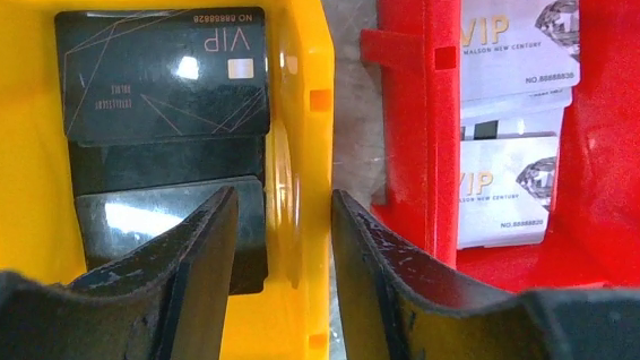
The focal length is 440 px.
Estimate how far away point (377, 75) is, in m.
0.219
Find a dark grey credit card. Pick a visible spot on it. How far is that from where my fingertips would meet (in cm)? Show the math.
Where the fingertips would meet: at (290, 195), depth ≈ 14.9 cm
Dark grey credit card: at (146, 75), depth ≈ 18.8 cm
Forward = object depth - fingertip depth = 18.8 - 14.9 = 3.9 cm
Right of the fingertips ≈ -6.1 cm
Down from the fingertips ≈ -4.6 cm
Straight-line distance = sqrt(forward^2 + right^2 + down^2) = sqrt(3.9^2 + (-6.1)^2 + (-4.6)^2) = 8.6 cm
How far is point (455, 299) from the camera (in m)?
0.066
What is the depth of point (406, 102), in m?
0.179
